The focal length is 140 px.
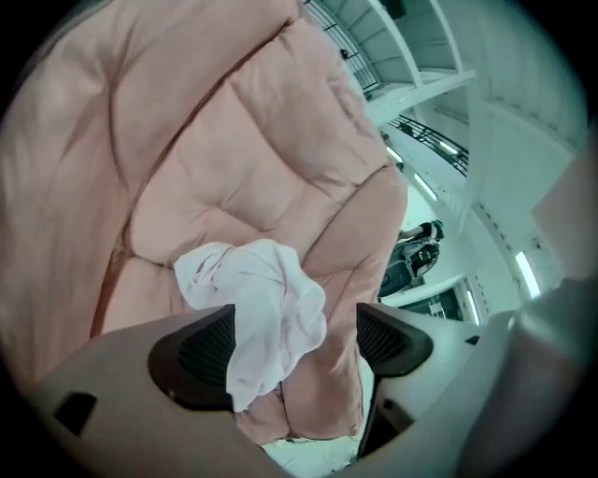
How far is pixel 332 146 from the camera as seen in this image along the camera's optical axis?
9.24 inches

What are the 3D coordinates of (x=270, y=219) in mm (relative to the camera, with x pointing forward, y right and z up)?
(267, -56, 33)

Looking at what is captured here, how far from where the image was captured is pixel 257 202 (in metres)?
0.242

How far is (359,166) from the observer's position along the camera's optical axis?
28.0 centimetres

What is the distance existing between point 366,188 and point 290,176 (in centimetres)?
19.1

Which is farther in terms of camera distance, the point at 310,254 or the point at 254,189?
the point at 310,254

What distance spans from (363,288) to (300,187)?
25.0 cm

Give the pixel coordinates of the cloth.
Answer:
(257,309)

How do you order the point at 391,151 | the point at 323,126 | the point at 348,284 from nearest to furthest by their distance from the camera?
the point at 323,126, the point at 348,284, the point at 391,151

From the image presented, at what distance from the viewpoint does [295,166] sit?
25.7 cm

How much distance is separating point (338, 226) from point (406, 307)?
4.092m

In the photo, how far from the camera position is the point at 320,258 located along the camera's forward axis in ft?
1.042

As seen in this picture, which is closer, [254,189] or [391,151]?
[254,189]

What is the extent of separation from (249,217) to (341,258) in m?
0.210

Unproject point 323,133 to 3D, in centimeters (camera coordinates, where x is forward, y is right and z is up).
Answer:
(21.8, 4.3, 18.7)

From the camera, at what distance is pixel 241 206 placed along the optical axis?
23.9cm

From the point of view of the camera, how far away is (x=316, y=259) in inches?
12.63

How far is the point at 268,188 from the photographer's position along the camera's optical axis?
24.4cm
